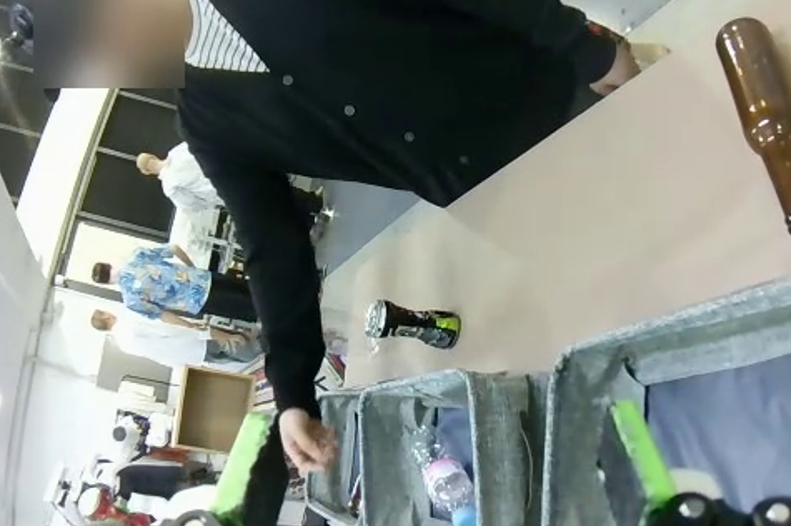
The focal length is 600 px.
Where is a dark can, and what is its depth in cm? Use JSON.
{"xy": [435, 327], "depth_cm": 84.0}
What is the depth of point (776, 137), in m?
0.40
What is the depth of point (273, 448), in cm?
14.3
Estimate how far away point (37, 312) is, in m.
4.79
